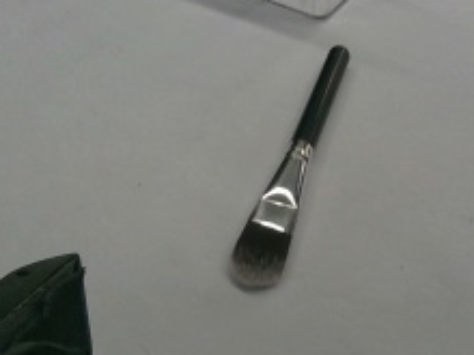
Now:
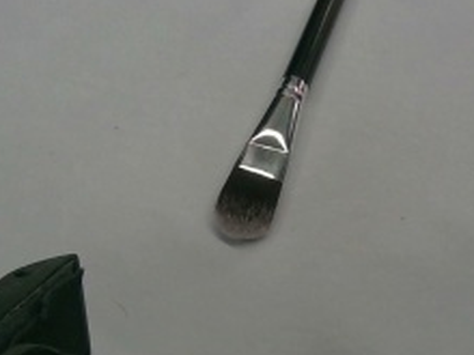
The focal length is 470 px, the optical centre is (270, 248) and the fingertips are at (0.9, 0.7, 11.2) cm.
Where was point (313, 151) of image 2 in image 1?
[319, 207]
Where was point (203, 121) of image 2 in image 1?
[219, 179]
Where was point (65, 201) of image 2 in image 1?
[93, 250]
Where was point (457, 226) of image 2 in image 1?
[452, 275]
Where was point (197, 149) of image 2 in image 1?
[213, 204]
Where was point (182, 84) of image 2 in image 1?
[199, 147]
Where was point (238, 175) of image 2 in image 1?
[251, 228]
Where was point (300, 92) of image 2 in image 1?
[306, 154]
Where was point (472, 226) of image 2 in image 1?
[466, 275]
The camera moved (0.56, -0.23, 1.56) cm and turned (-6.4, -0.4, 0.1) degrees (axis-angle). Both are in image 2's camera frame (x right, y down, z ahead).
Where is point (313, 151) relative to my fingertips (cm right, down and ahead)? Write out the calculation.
In image 1: (319, 207)
Lens distortion: small
Without the rotation = (319, 207) rotated by (6.4, 0.4, -0.1) degrees = (323, 153)
Disparity in x = 323 - 313 = 10 px
Pixels from centre = 323 - 270 = 53 px
Depth = (focal length * move right - pixels from centre * move ahead) / disparity = (470 * 0.56 - 53 * 1.56) / 10 = (263.2 - 82.68) / 10 = 180.52 / 10 = 18.1 cm
Right of the camera = (x - centre x) * depth / focal length = (313 - 270) * 18.1 / 470 = 1.7 cm
Down from the camera = (y - centre y) * depth / focal length = (151 - 248) * 18.1 / 470 = -3.7 cm
From the fingertips = (right, down, depth) - fingertips = (1.7, -3.7, 18.1) - (0.9, 0.7, 11.2) = (0.8, -4.4, 6.9) cm
If I closed now, would that point be between the fingertips? no
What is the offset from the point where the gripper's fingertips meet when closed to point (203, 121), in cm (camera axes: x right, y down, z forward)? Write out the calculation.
In image 1: (219, 179)
Lens distortion: small
Without the rotation = (219, 179) rotated by (6.4, 0.4, -0.1) degrees = (221, 124)
Disparity in x = 221 - 203 = 18 px
Pixels from centre = 221 - 270 = -49 px
Depth = (focal length * move right - pixels from centre * move ahead) / disparity = (470 * 0.56 - (-49) * 1.56) / 18 = (263.2 - (-76.44)) / 18 = 339.64 / 18 = 18.9 cm
Right of the camera = (x - centre x) * depth / focal length = (203 - 270) * 18.9 / 470 = -2.7 cm
Down from the camera = (y - centre y) * depth / focal length = (121 - 248) * 18.9 / 470 = -5.1 cm
From the fingertips = (right, down, depth) - fingertips = (-2.7, -5.1, 18.9) - (0.9, 0.7, 11.2) = (-3.6, -5.8, 7.7) cm
If I closed now, would that point be between the fingertips? no
